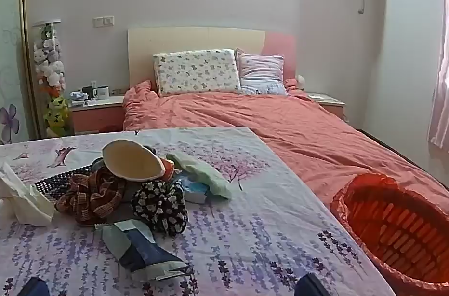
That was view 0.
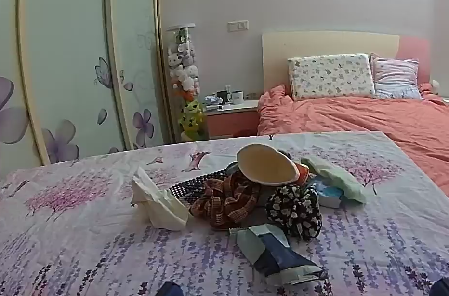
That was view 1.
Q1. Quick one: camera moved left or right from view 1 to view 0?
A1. right

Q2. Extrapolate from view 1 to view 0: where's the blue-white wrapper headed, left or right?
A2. left

